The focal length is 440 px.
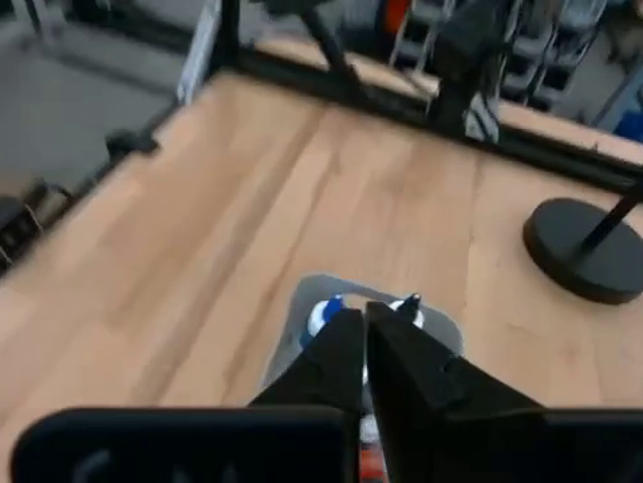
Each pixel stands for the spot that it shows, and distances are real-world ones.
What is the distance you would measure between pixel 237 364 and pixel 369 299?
0.126 m

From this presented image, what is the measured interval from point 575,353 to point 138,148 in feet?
1.763

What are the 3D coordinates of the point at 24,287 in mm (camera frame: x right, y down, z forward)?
(-266, 41, 384)

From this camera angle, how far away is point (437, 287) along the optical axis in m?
0.465

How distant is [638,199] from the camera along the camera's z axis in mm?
465

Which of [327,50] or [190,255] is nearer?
[190,255]

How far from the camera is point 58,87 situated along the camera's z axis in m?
1.949

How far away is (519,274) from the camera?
49.8cm

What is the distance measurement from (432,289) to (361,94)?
34.3 centimetres

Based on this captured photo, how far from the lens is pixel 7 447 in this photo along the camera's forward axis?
302 mm

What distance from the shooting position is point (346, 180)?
0.559 meters

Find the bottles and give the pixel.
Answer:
(326, 318)

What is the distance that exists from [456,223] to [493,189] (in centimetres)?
10.3

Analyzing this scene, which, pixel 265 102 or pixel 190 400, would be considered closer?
pixel 190 400

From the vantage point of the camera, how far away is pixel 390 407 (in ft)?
0.268

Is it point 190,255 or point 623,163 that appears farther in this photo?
point 623,163

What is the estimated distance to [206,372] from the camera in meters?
0.362

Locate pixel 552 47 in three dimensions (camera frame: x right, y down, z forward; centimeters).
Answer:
(101.2, -84.8, 188.7)
